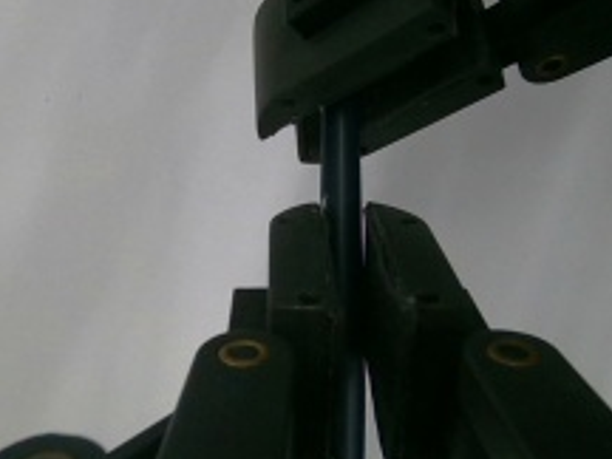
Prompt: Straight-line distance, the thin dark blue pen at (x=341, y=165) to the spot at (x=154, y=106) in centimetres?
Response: 10.3 cm.

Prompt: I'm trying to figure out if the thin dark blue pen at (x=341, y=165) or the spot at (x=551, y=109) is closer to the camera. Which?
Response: The thin dark blue pen at (x=341, y=165).

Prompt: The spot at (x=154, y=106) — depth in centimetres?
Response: 18.0 cm.

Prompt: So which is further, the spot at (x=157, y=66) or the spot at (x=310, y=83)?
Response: The spot at (x=157, y=66).

